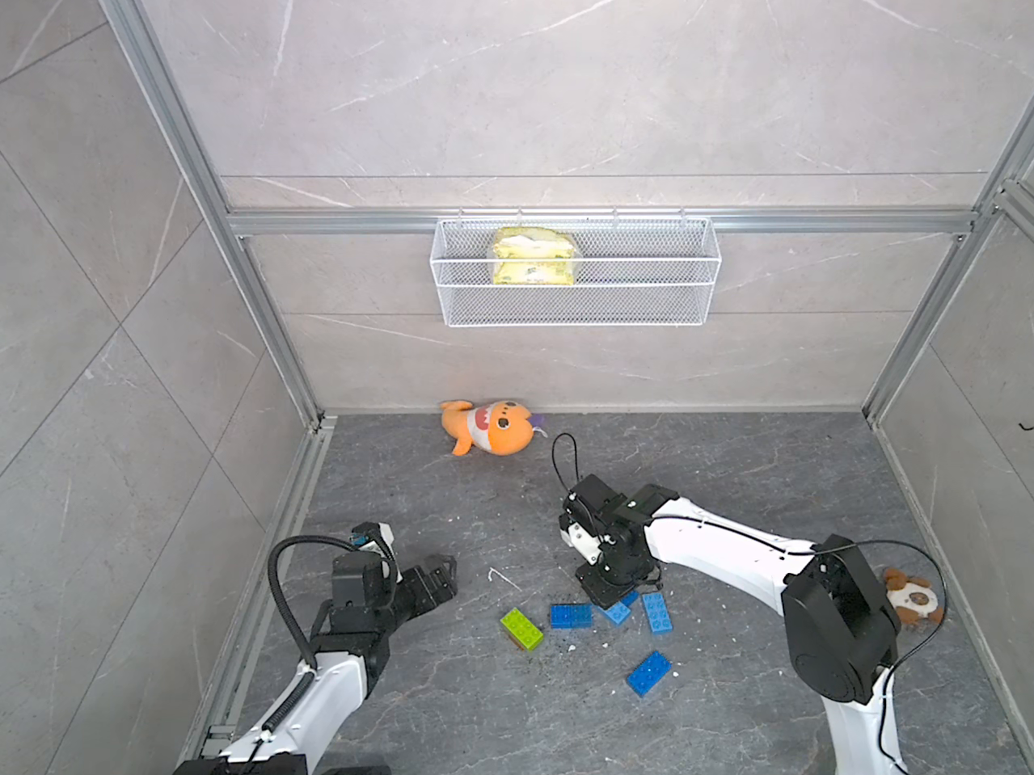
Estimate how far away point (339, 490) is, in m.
1.11
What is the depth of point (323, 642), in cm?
64.9
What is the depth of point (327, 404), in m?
1.26
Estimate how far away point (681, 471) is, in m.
1.14
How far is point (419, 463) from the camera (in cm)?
115.4
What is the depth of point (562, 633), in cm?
92.6
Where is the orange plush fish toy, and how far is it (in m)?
(504, 428), 1.083 m
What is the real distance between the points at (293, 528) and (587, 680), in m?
0.60
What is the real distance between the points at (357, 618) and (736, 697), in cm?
55.0
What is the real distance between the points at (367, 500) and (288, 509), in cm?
17.4
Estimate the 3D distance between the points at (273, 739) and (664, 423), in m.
0.92
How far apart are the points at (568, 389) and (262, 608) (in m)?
0.69
